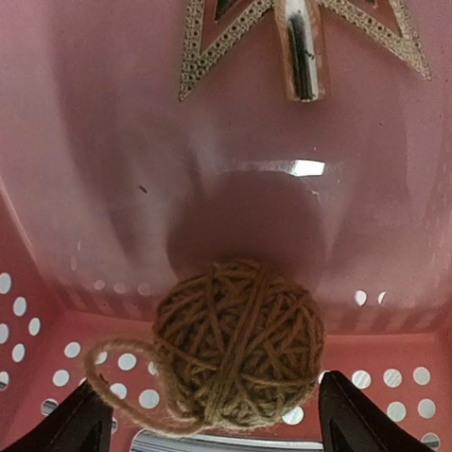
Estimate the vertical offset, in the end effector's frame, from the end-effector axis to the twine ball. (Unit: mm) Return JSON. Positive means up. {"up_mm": 26}
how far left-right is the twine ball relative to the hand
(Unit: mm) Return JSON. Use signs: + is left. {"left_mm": -6}
